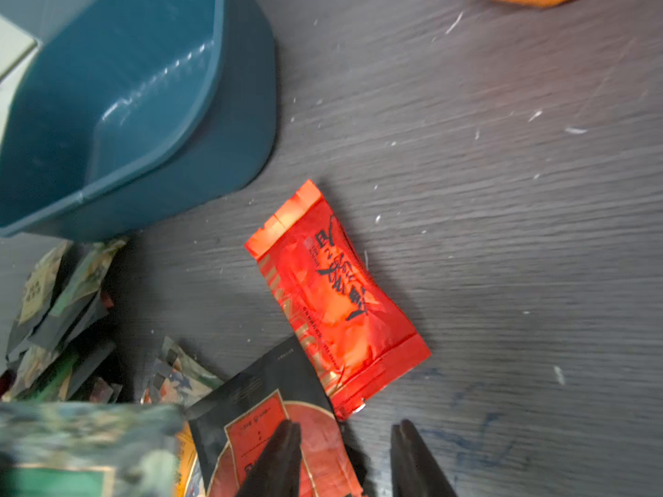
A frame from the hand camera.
the spot at pixel (75, 369) vs the red label at (254, 429) depth delta (mm) = 71
the box at (129, 97) camera depth (mm) = 317
direct distance the shiny red sachet at (337, 295)–the box at (129, 97) (mm) = 300
deeper object, the shiny red sachet at (337, 295) vs the spot at pixel (238, 243) = spot at pixel (238, 243)
the spot at pixel (121, 347) behind the spot at pixel (408, 104) (depth) (mm) = 76
the spot at pixel (371, 94) distance to camera (mm) = 188
measured depth of the spot at pixel (608, 374) (mm) = 106
